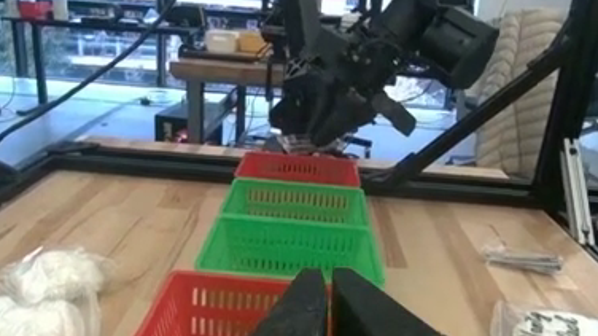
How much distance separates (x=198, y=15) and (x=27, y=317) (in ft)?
12.153

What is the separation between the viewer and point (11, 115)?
402.0cm

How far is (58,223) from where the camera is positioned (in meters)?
0.588

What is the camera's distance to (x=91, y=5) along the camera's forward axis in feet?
13.277

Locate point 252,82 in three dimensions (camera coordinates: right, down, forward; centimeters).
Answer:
(-18.1, -32.6, 199.3)

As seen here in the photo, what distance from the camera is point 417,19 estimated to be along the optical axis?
580 millimetres

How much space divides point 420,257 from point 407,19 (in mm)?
264

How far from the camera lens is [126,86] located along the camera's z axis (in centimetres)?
439.8

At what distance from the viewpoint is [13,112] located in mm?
4096

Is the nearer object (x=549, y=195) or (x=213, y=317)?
(x=213, y=317)

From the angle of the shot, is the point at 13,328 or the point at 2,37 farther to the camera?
the point at 2,37

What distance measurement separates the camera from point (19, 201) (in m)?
0.639

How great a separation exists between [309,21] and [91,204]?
372 millimetres

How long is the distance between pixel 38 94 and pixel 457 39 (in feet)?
14.604

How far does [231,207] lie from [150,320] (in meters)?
0.234

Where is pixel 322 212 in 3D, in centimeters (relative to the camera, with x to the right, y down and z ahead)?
(2.7, 5.4, 61.3)

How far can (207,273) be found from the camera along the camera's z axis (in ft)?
1.303

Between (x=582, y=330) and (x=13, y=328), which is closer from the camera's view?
(x=13, y=328)

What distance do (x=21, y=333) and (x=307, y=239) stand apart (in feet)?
0.853

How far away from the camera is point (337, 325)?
89mm

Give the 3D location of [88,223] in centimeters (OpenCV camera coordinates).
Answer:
(-24.7, 6.5, 59.4)

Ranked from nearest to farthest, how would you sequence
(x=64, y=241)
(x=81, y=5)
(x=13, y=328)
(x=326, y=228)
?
(x=13, y=328)
(x=326, y=228)
(x=64, y=241)
(x=81, y=5)

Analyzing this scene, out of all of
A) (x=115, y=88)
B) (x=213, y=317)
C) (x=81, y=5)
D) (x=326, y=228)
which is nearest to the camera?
(x=213, y=317)
